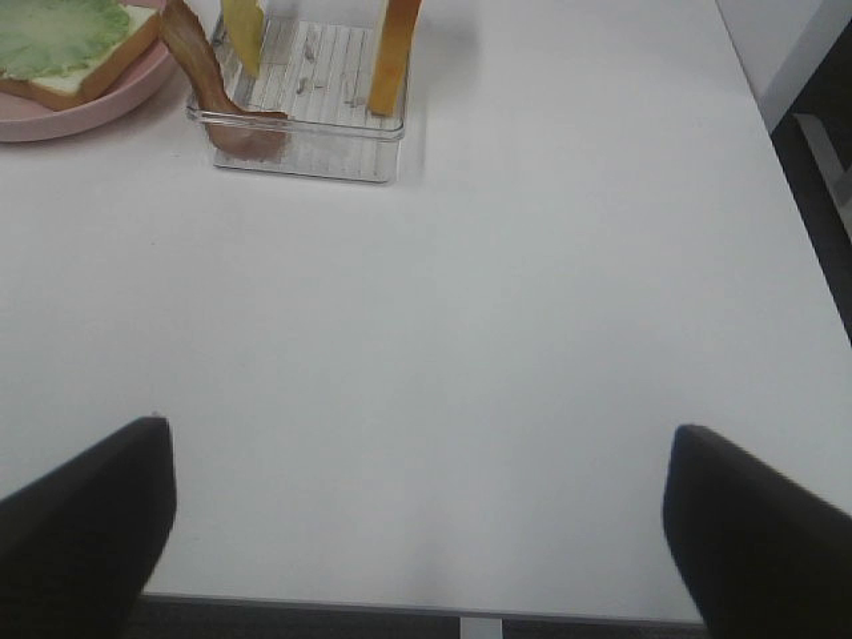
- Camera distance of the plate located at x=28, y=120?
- 41.0 centimeters
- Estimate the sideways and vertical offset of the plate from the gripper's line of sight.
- Left: 23.6 centimeters, up: 2.6 centimeters
